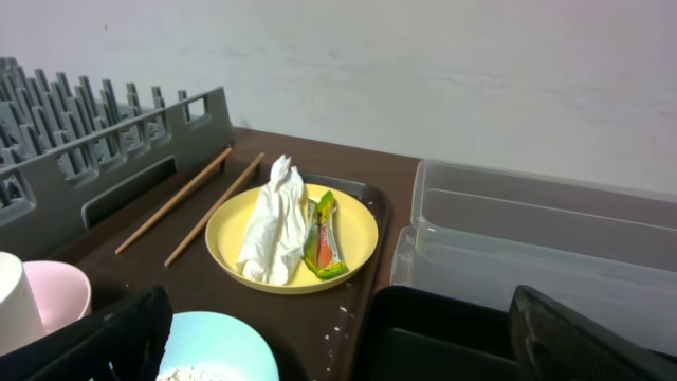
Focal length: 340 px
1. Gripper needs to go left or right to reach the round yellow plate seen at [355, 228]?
The round yellow plate seen at [355, 228]? right.
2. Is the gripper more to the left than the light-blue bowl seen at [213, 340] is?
No
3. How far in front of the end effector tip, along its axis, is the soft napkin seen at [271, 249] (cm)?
21.4 centimetres ahead.
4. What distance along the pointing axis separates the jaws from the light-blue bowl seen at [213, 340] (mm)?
101 millimetres along the approach axis.
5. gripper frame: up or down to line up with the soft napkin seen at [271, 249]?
In the gripper's frame, the vertical direction toward the soft napkin seen at [271, 249] is down.
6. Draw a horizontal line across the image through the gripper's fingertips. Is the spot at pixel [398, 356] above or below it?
The spot at pixel [398, 356] appears below the gripper's fingertips in the image.
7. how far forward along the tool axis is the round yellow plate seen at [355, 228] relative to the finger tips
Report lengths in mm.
Close to 268 millimetres.
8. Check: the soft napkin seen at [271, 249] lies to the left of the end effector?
Yes
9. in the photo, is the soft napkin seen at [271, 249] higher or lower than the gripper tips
The soft napkin seen at [271, 249] is higher in the photo.
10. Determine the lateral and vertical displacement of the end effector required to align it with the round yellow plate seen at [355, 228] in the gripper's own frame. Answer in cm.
You'd move 2.2 centimetres to the right and 13.2 centimetres down.
